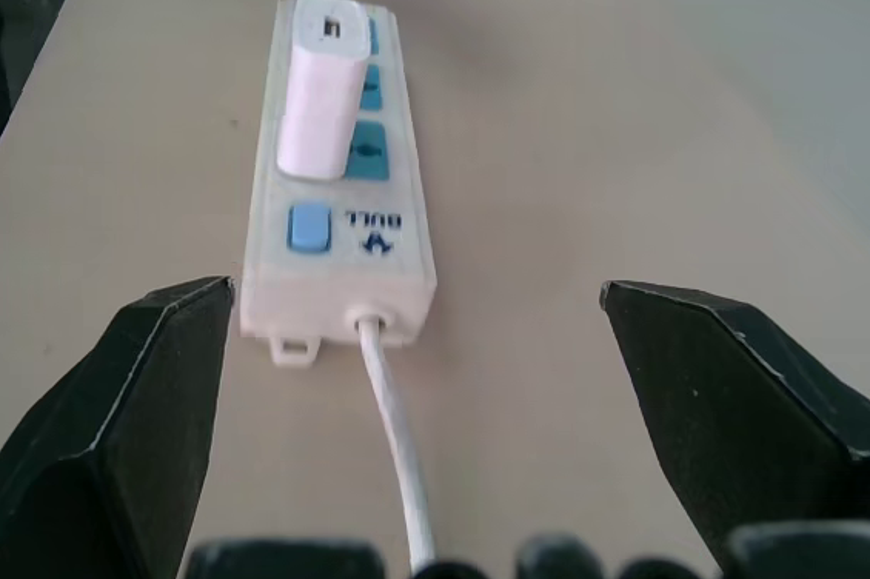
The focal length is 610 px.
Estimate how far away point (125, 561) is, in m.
0.062
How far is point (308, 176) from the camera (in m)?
0.193
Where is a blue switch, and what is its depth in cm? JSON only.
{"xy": [308, 237], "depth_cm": 17.4}
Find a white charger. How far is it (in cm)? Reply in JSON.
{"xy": [336, 96], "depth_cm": 17.4}
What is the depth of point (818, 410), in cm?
6.1
